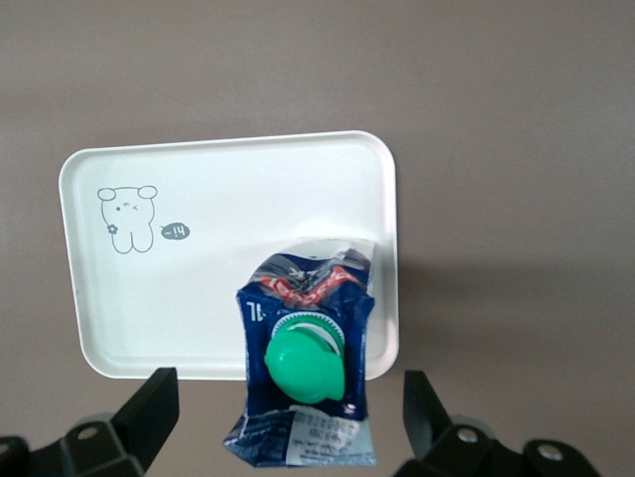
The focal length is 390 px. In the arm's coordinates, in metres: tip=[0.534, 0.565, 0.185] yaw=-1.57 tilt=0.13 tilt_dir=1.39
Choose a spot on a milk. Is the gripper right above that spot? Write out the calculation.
Milk: at (306, 363)
Spot straight below the gripper: (297, 374)
Error right in the image ≈ 0.004 m
Error up in the image ≈ 0.006 m
Image right, in the arm's axes = (cos(yaw), sin(yaw)) = (cos(-1.57), sin(-1.57)) = (0.001, -1.000)
Image up, in the arm's axes = (-sin(yaw), cos(yaw)) = (1.000, 0.001)
Move = error right · image right + error up · image up = 0.004 · (0.001, -1.000) + 0.006 · (1.000, 0.001) = (0.006, -0.004) m
Target = tip + move = (0.534, 0.565) + (0.006, -0.004) = (0.540, 0.561) m
Distance to move = √(0.006² + (-0.004)²) = 0.007 m
Lined up (within 0.02 m)? 0.007 < 0.02, so yes
